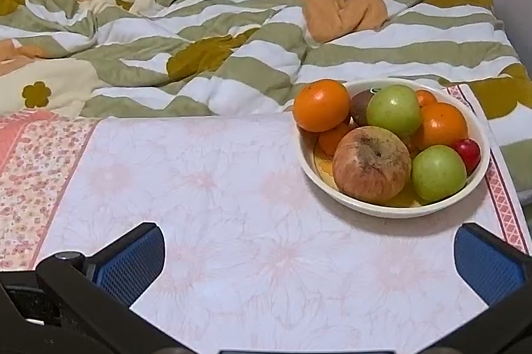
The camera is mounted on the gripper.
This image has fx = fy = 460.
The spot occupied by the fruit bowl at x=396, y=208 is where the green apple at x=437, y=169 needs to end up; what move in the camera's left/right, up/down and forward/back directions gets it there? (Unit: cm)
4.1cm to the left / 3.0cm down / 2.0cm back
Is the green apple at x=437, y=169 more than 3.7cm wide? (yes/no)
Yes
